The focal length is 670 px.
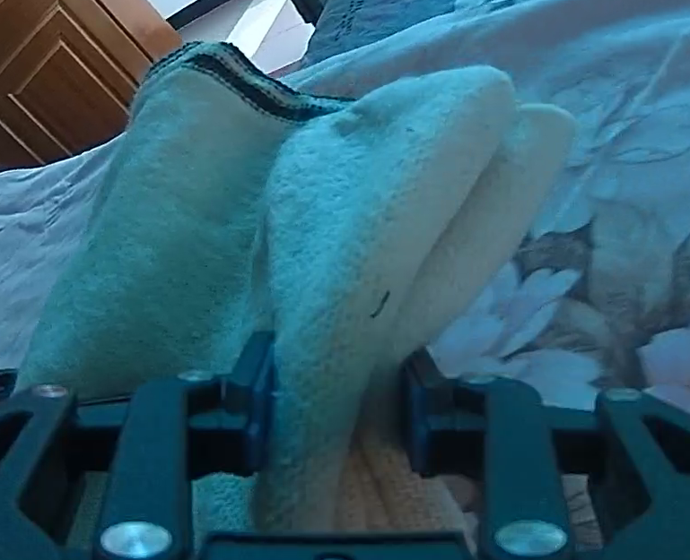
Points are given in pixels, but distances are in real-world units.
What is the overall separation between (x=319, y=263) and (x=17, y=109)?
2.314 metres

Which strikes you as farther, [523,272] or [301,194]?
[523,272]

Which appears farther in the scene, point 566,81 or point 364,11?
point 364,11

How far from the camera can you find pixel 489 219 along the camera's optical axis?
0.437ft

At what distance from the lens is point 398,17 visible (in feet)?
3.775

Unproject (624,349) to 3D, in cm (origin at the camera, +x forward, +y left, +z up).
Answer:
(21.9, -9.7, -2.6)

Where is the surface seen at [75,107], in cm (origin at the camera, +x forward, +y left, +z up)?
(224.4, 98.7, 61.0)

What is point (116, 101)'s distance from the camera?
7.787 ft

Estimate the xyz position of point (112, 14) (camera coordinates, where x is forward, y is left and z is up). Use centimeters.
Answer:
(237.4, 92.4, 102.9)

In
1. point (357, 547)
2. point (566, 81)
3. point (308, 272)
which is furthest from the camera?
point (566, 81)

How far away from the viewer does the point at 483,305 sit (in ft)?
0.887

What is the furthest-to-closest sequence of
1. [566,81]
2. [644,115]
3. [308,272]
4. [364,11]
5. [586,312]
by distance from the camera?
1. [364,11]
2. [566,81]
3. [644,115]
4. [586,312]
5. [308,272]

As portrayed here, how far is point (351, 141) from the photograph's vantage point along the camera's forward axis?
0.478 feet

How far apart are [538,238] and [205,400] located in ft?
0.666

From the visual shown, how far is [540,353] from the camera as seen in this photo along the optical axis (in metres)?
0.239

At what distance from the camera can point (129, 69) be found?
7.964 feet

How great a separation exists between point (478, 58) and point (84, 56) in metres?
2.295

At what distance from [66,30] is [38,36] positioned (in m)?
0.127

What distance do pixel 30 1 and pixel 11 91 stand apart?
0.367m

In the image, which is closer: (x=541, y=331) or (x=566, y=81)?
(x=541, y=331)

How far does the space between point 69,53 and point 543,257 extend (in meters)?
2.388

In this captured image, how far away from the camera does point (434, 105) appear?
133 mm

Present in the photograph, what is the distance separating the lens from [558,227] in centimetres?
26.8
